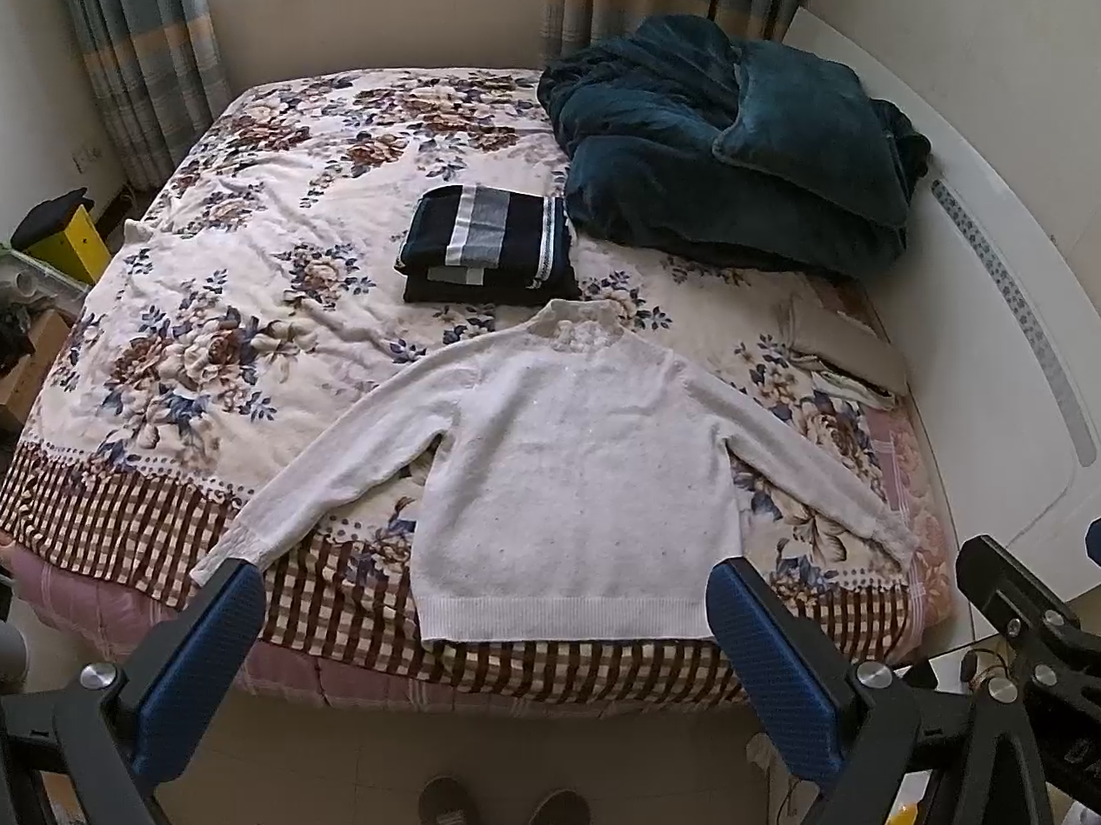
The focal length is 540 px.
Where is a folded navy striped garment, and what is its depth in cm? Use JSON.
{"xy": [484, 241], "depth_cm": 69.5}
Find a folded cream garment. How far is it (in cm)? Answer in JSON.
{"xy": [841, 345], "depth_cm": 68.0}
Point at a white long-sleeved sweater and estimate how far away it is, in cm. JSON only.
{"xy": [571, 475], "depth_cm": 56.1}
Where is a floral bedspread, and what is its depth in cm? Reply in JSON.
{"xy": [271, 302], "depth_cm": 70.5}
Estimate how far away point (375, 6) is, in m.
1.158
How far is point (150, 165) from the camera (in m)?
1.473
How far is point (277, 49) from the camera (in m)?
1.250
